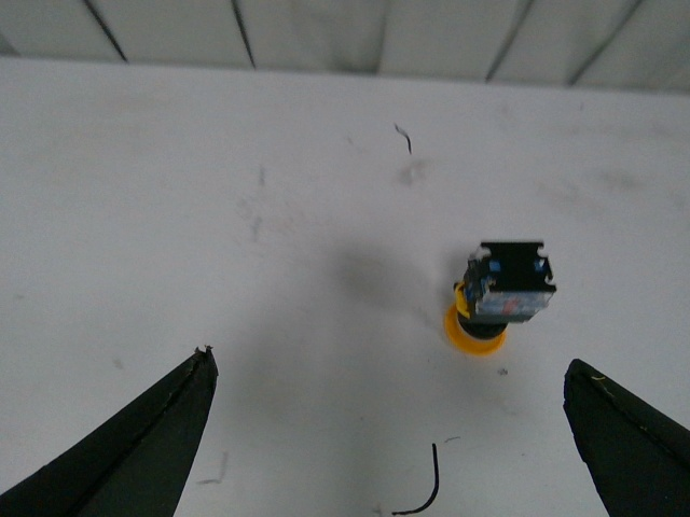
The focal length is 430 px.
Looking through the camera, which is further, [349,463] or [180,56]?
[180,56]

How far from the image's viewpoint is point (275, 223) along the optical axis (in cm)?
35.8

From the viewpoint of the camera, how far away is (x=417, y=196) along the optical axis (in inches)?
15.14

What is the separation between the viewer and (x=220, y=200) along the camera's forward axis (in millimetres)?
370

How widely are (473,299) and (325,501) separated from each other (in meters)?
0.14

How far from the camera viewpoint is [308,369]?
285 mm

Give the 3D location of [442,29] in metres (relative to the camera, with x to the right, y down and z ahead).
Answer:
(0.083, -0.201, 0.365)

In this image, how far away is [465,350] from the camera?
0.29m

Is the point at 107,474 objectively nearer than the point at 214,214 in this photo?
Yes

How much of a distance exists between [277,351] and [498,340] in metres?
0.15

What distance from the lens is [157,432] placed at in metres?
0.08

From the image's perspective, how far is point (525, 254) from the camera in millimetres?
233

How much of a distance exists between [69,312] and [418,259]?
260 mm

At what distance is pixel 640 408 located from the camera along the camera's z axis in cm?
8.0

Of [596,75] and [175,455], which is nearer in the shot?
[175,455]

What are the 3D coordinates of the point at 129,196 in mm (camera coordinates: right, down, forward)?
(-187, -59, 369)

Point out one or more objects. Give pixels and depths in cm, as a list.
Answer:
- yellow button (498, 296): 22.5 cm

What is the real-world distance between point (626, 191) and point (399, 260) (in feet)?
0.81
